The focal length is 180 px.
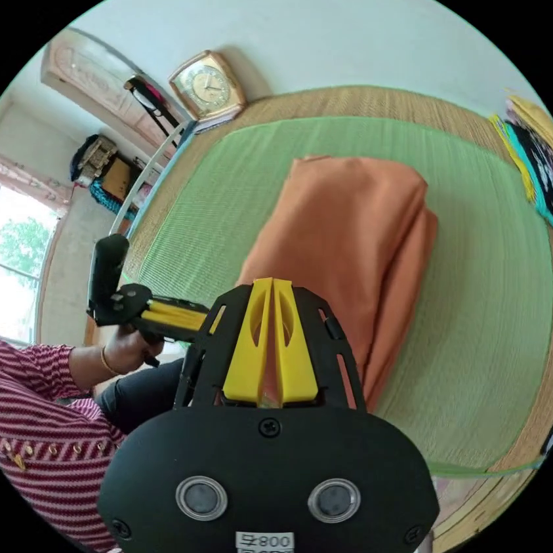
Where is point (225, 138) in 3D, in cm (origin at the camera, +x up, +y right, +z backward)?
(58.9, -21.0, -64.2)

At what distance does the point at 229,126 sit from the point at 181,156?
323 millimetres

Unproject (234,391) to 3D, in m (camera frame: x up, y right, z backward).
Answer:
(-0.041, -0.015, -0.057)

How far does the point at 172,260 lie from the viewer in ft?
1.703

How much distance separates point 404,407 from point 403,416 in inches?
0.64

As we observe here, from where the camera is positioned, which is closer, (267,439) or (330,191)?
(267,439)

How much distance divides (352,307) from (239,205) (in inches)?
15.26

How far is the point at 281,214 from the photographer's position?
29.4cm

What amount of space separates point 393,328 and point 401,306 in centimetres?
3.1

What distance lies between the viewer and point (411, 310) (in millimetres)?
210

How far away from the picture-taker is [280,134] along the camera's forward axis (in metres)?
0.502

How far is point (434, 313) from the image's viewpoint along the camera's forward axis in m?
0.225

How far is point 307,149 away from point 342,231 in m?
0.332

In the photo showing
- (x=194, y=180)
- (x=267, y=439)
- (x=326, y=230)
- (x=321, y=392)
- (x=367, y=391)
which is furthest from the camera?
(x=194, y=180)

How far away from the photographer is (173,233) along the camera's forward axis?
568 millimetres

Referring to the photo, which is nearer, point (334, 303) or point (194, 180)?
point (334, 303)

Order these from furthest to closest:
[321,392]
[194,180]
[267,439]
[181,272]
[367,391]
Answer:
1. [194,180]
2. [181,272]
3. [367,391]
4. [321,392]
5. [267,439]

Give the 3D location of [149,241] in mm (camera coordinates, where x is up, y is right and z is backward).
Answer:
(151, -521, -641)

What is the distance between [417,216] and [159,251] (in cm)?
72.1

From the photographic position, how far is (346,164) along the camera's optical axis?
28.6 cm

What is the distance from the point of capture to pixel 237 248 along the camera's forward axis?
42.3 cm

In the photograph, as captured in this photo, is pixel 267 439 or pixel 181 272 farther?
pixel 181 272

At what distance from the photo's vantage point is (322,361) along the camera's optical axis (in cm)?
6.9
